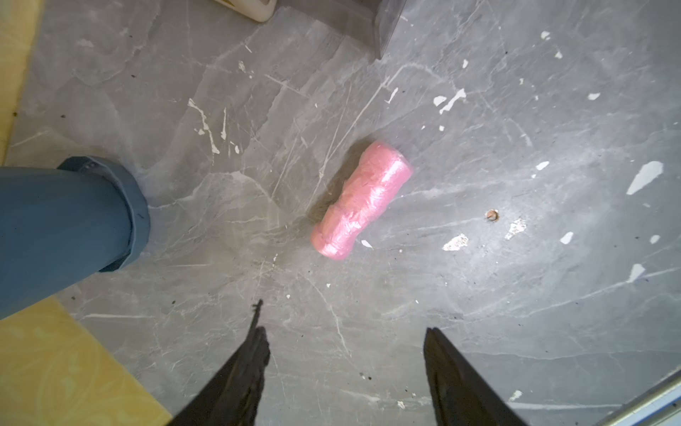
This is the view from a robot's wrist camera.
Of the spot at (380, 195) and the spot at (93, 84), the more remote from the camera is the spot at (93, 84).
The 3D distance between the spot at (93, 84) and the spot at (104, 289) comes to 25 centimeters.
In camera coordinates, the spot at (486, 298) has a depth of 22 centimeters.
